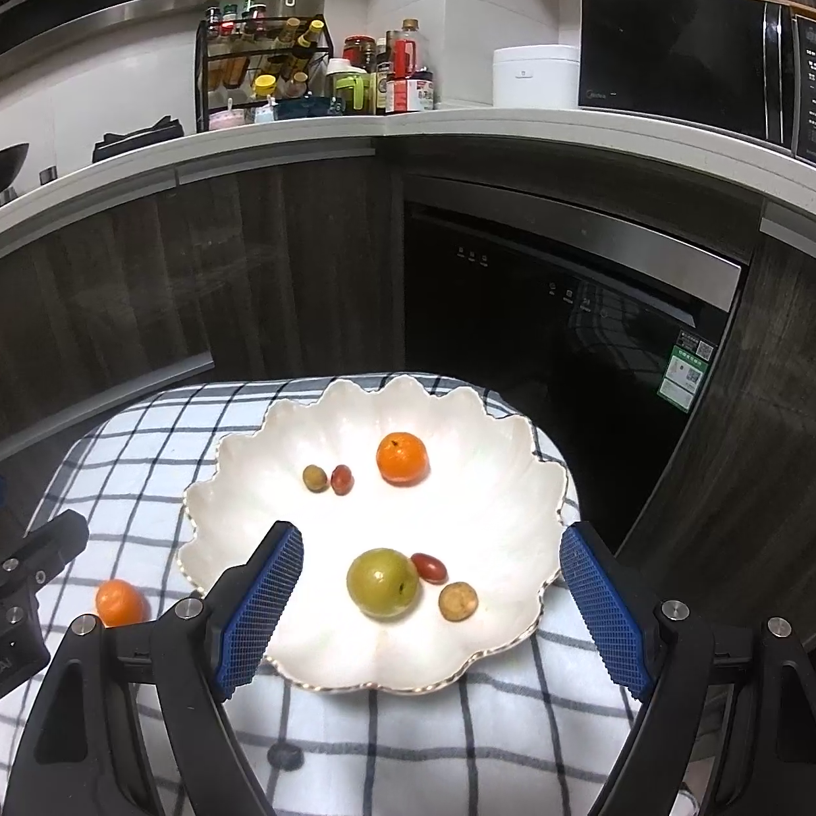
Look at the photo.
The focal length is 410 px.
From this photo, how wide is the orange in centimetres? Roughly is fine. about 5 centimeters
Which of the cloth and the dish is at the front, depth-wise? the cloth
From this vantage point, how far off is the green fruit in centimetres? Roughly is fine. about 24 centimeters
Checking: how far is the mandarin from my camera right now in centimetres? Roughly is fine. about 22 centimeters
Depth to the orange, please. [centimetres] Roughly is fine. about 35 centimeters
